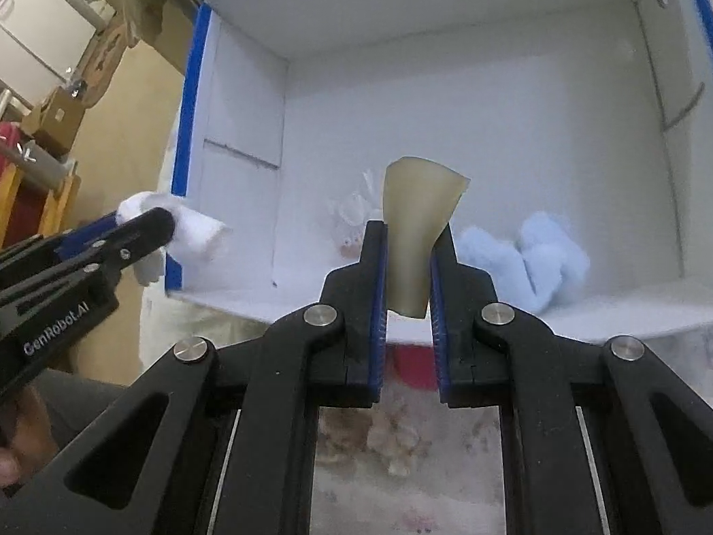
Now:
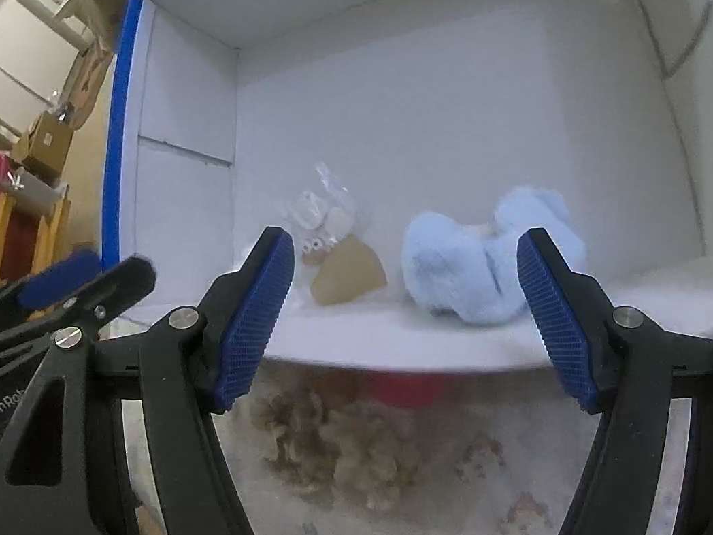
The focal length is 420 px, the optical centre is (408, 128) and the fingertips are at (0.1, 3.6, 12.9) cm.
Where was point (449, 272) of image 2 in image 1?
[497, 273]
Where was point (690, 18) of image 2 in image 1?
[688, 87]
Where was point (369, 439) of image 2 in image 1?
[395, 413]
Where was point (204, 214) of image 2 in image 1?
[253, 210]
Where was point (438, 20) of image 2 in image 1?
[475, 61]
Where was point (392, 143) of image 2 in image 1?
[430, 162]
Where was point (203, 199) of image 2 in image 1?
[253, 197]
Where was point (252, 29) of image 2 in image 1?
[303, 46]
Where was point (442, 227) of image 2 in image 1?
[486, 238]
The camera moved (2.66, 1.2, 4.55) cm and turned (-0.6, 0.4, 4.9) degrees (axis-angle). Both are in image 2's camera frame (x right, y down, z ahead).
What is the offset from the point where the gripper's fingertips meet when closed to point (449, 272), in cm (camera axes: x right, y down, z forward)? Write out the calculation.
Match in image 1: (497, 273)
Lens distortion: too large to triangulate
Estimated depth ≈ 15.6 cm
Right of the camera ≈ 1.6 cm
Down from the camera ≈ 5.6 cm
From the fingertips = (right, down, depth) − fingertips = (1.6, 5.6, 15.6) − (0.1, 3.6, 12.9) = (1.5, 2.0, 2.7) cm
Is that point where the fingertips would close? no
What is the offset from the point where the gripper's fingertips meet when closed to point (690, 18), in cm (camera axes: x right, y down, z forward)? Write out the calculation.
Match in image 1: (688, 87)
Lens distortion: too large to triangulate
Estimated depth ≈ 16.5 cm
Right of the camera ≈ 13.7 cm
Down from the camera ≈ -5.4 cm
From the fingertips = (right, down, depth) − fingertips = (13.7, -5.4, 16.5) − (0.1, 3.6, 12.9) = (13.6, -9.0, 3.6) cm
Is that point where the fingertips would close? no
